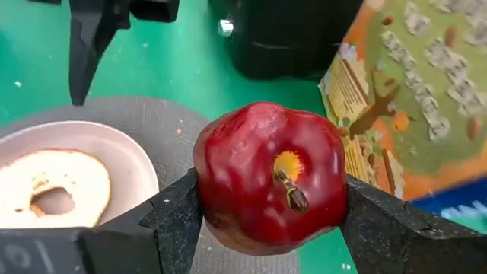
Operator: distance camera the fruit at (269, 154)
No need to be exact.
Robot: 0.08 meters
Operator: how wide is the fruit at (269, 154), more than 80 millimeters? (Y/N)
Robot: N
